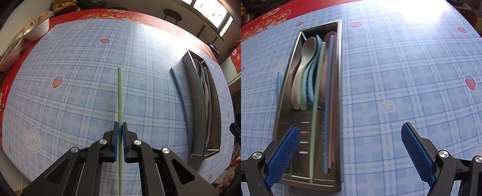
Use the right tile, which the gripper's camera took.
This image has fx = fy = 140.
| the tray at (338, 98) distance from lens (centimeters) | 16.8 |
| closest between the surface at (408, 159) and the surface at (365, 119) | surface at (408, 159) |
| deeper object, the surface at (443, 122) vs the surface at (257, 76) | surface at (257, 76) |
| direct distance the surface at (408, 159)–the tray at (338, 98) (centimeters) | 12.0 |
